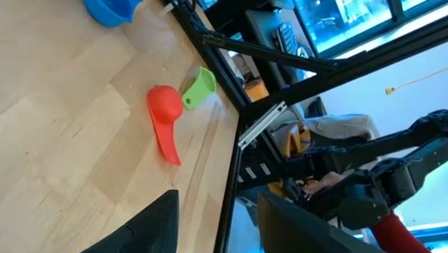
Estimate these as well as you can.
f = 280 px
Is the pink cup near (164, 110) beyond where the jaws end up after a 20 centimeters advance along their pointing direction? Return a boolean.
true
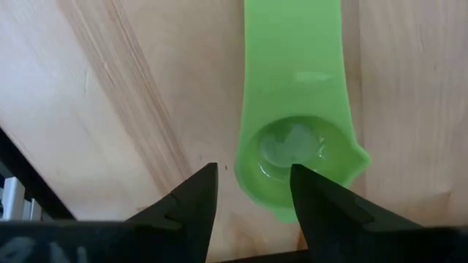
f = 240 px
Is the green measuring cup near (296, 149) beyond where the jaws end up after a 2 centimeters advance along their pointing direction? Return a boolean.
false
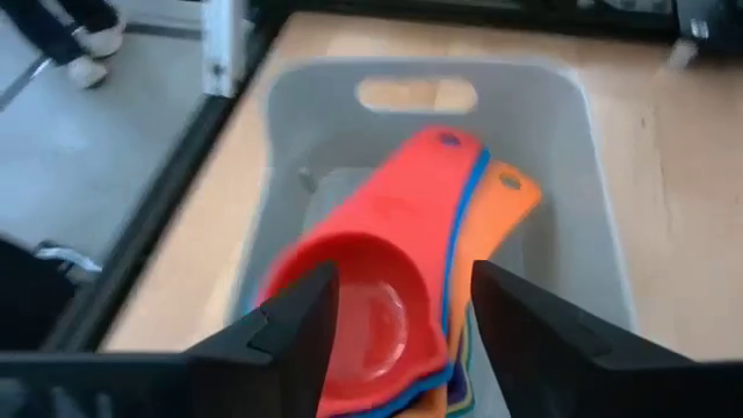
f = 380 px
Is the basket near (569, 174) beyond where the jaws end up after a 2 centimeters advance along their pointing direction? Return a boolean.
true
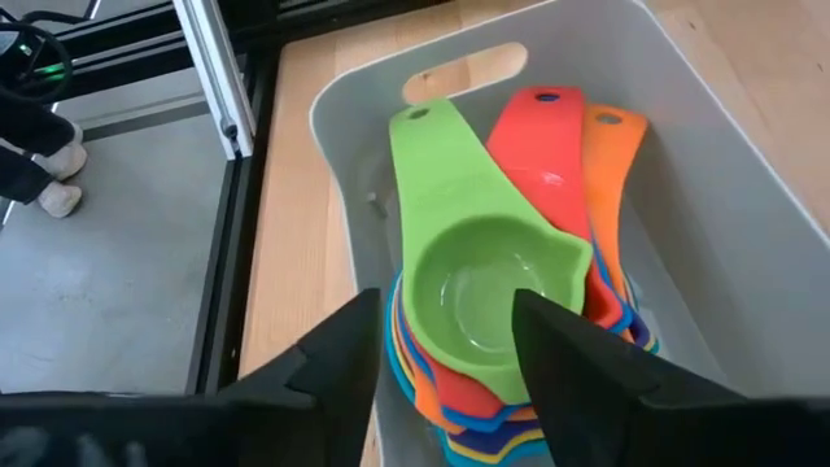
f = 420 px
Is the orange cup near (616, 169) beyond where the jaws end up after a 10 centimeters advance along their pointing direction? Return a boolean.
false
